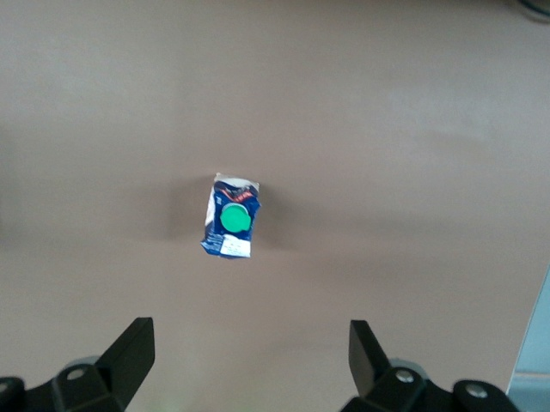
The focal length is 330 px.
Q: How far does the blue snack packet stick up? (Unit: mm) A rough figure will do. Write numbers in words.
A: one hundred ninety-six millimetres
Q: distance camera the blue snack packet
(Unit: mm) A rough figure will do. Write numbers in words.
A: three hundred ninety-two millimetres
